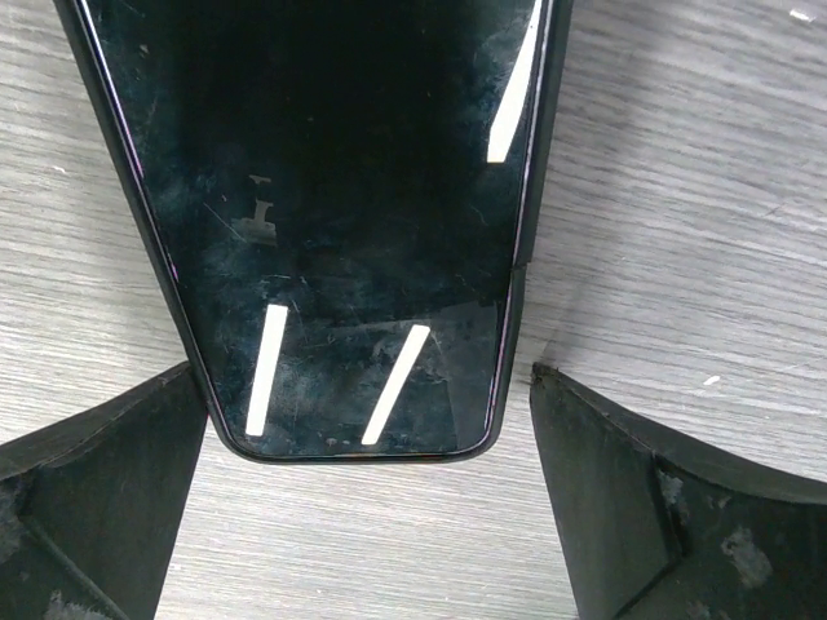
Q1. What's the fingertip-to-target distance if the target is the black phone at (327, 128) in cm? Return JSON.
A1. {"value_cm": 7.4}

